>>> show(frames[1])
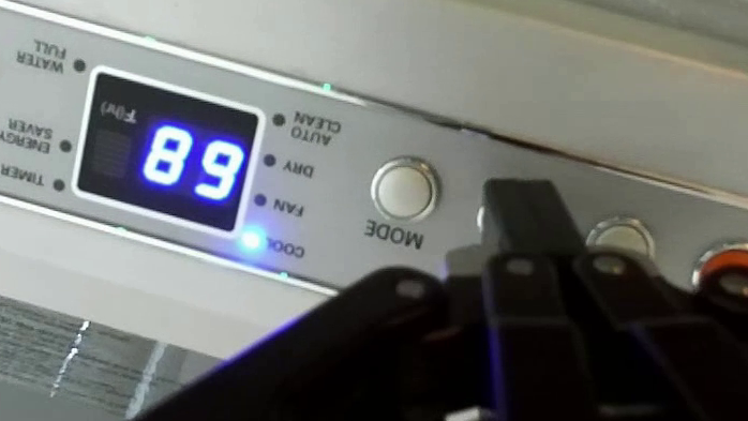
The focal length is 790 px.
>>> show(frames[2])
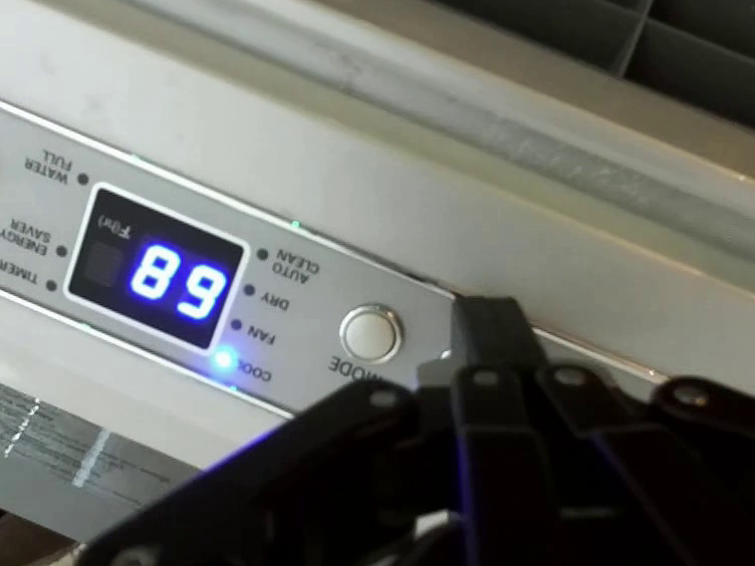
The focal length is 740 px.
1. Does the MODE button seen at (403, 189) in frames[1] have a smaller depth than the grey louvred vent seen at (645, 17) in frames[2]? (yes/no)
Yes
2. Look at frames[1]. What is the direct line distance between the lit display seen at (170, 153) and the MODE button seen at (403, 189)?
~5.6 cm
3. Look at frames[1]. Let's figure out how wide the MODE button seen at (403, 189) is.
~1.5 cm
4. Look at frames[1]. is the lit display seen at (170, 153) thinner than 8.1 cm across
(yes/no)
Yes
